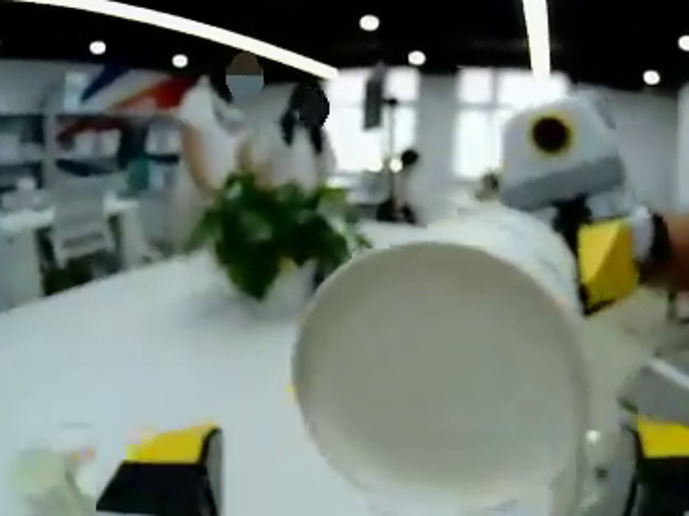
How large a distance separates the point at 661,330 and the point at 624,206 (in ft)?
9.345

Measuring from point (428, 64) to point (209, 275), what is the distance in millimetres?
5435

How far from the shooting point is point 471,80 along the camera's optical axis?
16.990 feet

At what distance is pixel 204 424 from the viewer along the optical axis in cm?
48.6

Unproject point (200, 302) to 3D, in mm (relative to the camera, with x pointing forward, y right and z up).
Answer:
(933, -353, -105)

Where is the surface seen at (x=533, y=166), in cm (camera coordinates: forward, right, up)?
(21.2, 10.9, 5.4)

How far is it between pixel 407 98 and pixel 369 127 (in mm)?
3805

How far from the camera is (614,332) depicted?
7.215 ft

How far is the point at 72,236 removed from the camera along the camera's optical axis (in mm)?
2349

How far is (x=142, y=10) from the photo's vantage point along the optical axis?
9.688ft

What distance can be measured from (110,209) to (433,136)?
4.464 m

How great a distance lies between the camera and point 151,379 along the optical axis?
581mm

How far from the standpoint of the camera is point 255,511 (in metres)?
0.347

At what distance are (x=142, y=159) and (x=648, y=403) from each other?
4.461 metres

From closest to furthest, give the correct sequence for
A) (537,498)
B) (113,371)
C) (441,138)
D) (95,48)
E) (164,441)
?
(164,441), (537,498), (113,371), (95,48), (441,138)

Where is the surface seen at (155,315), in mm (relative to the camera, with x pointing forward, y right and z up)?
(836, -434, -127)

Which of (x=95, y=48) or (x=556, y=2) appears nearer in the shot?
(x=556, y=2)

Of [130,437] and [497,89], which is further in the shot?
[497,89]

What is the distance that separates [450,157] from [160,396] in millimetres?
5544

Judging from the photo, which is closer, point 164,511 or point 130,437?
point 164,511

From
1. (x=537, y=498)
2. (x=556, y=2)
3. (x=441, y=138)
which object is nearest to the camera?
(x=537, y=498)

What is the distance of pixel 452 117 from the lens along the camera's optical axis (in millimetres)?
5418

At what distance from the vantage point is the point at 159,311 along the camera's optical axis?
0.860 m
